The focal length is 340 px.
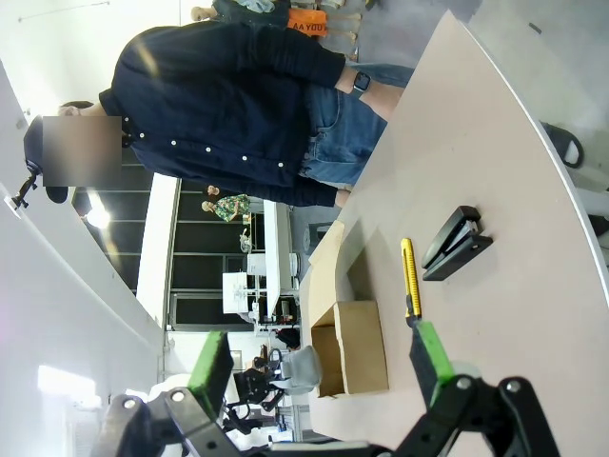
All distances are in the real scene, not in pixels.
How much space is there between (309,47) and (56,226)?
8.890 ft

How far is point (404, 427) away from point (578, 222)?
45.3cm

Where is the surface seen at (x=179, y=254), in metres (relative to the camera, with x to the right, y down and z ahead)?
(-2.423, 0.353, 6.352)

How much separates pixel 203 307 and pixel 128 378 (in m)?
2.451

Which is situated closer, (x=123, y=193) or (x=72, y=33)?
(x=72, y=33)

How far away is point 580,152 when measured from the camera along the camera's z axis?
2.973 feet

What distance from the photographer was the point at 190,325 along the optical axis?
19.665 feet

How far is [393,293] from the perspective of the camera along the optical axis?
0.603 metres

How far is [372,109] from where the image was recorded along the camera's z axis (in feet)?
2.443

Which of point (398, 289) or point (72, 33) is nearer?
point (398, 289)

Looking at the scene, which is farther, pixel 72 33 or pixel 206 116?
pixel 72 33

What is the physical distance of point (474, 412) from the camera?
0.086 m

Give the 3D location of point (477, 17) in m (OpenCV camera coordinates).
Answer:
(0.873, -1.107, 1.333)

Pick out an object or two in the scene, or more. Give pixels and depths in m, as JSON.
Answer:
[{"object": "stapler", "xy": [457, 244], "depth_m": 0.393}]

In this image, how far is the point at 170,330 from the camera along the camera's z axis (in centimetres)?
589.4

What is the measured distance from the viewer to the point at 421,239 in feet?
1.690

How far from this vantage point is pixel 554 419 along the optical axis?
0.777ft

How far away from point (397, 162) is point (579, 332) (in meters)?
0.431
